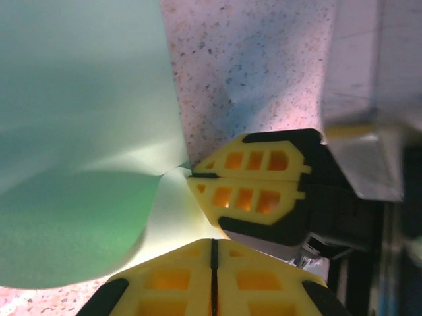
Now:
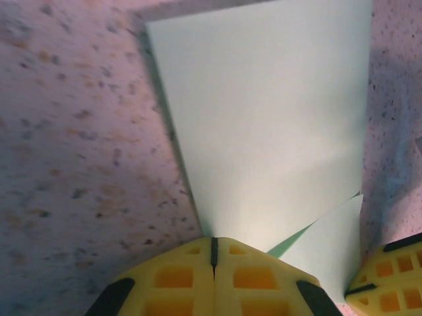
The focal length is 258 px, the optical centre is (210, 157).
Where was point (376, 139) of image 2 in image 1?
[219, 107]
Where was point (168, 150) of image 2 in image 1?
out of view
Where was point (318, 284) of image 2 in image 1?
on the gripper
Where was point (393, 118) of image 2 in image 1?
[243, 84]
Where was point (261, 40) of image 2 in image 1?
out of view
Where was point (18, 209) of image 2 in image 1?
out of view
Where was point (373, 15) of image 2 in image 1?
out of view
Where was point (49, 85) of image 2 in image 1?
out of view
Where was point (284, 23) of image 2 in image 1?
out of view
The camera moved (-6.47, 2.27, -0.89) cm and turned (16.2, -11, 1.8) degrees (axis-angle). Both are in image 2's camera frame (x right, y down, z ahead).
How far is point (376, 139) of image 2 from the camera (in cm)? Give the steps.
Same point in image 1: (219, 107)
Lens distortion: small
Corrected for the turn = (219, 107) rotated by (-16.2, 11, -1.8) degrees = (269, 179)
Parallax in x = 269 - 376 = -107 px
Pixels from centre = 269 - 210 = 59 px
Depth = (focal length * move right - pixels from centre * move ahead) / parallax = (258 * (-6.47) - 59 * (-0.89)) / (-107) = (-1669.26 - (-52.51)) / (-107) = -1616.75 / (-107) = 15.1 cm
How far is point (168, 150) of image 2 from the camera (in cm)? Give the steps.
Same point in image 1: out of view, so can't triangulate
Depth ~ 7.9 cm
